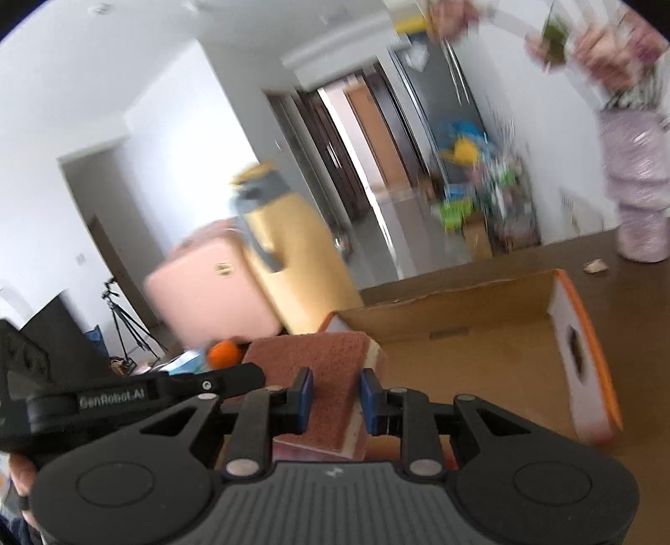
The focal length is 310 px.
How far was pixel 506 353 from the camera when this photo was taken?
327mm

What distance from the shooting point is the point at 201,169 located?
104.98 inches

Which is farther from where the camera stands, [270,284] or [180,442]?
[270,284]

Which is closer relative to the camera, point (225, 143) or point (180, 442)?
point (180, 442)

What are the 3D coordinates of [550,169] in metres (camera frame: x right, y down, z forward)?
(1.013, -0.629, 1.115)

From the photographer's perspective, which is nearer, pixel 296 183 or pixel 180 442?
pixel 180 442

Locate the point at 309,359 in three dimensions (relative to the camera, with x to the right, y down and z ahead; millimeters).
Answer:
(-14, 29, 156)

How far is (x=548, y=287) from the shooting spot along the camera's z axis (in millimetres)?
312

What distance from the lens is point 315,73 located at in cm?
361.6

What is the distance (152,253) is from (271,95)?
245.2cm

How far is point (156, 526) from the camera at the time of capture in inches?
1.37

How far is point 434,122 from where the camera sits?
238.2 cm

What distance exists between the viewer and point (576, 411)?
0.681 feet

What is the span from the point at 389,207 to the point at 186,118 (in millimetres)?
2920

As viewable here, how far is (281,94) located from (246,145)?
1.370 metres

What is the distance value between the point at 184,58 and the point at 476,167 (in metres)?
2.853

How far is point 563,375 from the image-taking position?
257mm
